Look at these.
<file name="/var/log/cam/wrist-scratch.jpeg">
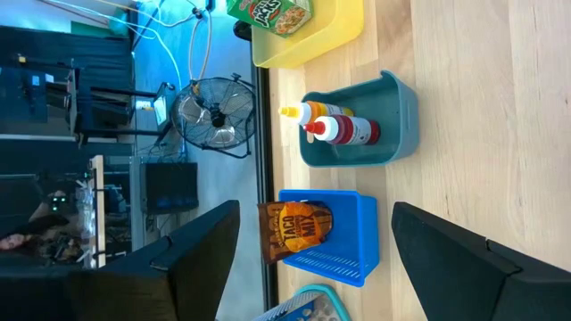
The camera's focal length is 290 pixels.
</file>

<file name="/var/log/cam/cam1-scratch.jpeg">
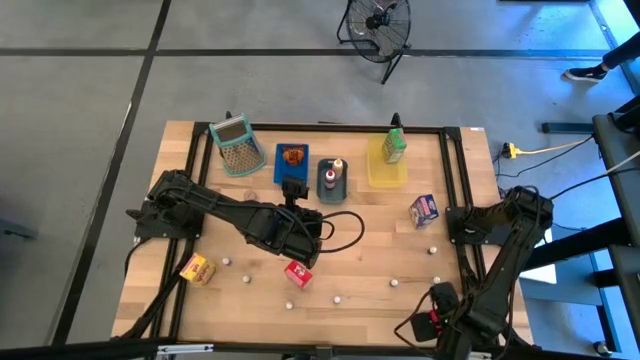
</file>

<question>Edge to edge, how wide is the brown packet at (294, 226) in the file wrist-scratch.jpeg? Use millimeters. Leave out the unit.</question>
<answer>70</answer>
